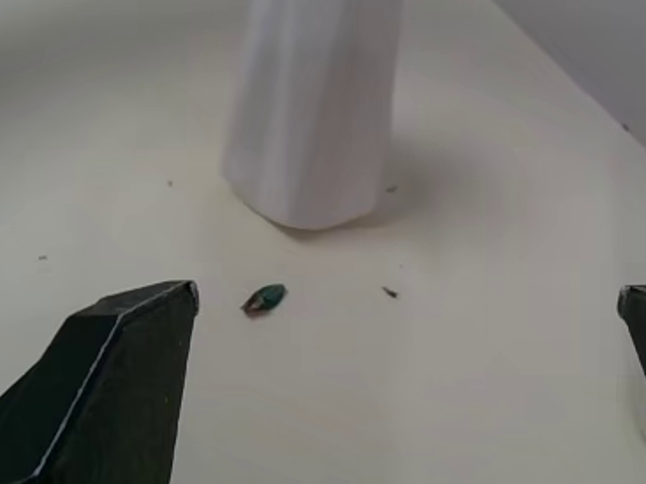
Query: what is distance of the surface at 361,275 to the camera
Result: Measured from the camera, the surface at 361,275 is 320 mm away.
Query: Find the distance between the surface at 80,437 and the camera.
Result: The z-distance from the camera to the surface at 80,437 is 64 mm.
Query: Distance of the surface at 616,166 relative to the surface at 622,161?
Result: The 3D distance between the surface at 622,161 and the surface at 616,166 comes to 6 mm.
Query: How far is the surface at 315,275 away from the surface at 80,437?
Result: The distance separating the surface at 315,275 and the surface at 80,437 is roughly 253 mm.
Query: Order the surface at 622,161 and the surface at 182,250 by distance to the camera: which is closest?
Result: The nearer to the camera, of the surface at 622,161 and the surface at 182,250, is the surface at 182,250.
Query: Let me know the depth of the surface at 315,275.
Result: From the viewpoint of this photo, the surface at 315,275 is 316 mm away.
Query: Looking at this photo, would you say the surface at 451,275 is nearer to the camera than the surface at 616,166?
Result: Yes
